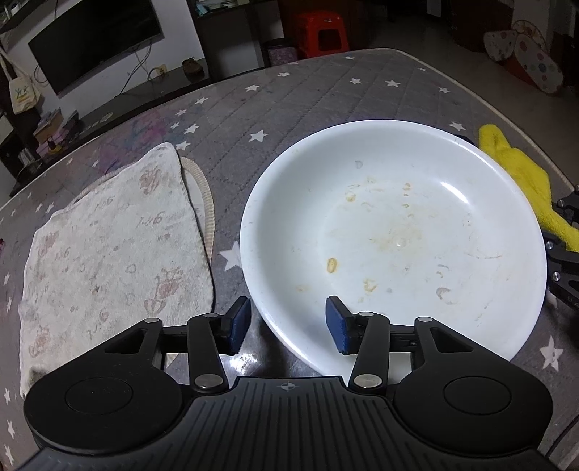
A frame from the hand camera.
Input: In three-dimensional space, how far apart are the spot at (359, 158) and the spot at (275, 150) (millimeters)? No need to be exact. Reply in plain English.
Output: Roughly 98 millimetres.
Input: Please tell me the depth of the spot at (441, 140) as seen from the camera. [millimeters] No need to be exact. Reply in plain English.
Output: That's 208 millimetres.
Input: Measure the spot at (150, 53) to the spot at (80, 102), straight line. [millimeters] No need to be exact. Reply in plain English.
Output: I'd say 734 millimetres.
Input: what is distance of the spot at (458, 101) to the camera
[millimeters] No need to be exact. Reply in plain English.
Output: 309 millimetres from the camera.
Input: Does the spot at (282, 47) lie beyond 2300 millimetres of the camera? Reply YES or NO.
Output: NO.
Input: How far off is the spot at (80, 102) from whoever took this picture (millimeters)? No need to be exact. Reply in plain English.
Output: Looks like 1541 millimetres.
